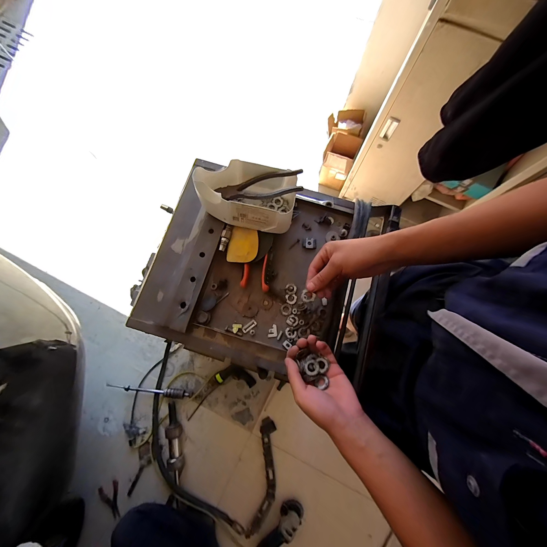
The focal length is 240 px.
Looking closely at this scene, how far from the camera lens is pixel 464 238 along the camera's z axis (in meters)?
0.299

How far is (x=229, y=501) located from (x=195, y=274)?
1.258 meters

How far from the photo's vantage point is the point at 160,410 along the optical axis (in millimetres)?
1239

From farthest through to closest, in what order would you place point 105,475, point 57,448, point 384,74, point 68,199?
point 68,199, point 384,74, point 105,475, point 57,448

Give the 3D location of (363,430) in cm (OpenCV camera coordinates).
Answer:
(11.6, 20.4, 31.6)

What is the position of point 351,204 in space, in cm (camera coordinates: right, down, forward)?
(17.1, -15.0, 53.5)

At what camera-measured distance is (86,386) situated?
48.83 inches

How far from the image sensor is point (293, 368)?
36.8 centimetres

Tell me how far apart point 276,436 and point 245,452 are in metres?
0.168

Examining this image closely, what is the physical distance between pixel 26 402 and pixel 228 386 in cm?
85.5

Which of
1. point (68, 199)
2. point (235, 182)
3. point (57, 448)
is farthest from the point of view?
point (68, 199)

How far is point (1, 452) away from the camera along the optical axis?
891mm

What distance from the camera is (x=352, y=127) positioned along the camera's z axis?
4.700ft

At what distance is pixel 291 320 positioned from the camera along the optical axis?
468mm

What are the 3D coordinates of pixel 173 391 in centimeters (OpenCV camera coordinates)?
(-51.3, 60.4, 124.6)

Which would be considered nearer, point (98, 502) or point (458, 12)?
point (458, 12)

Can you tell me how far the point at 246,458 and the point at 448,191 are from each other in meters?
1.616

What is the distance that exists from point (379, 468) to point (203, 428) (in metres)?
1.182

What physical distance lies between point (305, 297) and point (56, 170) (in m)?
2.488

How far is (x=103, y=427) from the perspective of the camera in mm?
1217

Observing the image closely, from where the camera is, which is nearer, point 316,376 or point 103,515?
point 316,376

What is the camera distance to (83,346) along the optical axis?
4.218 feet

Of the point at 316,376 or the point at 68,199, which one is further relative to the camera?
the point at 68,199
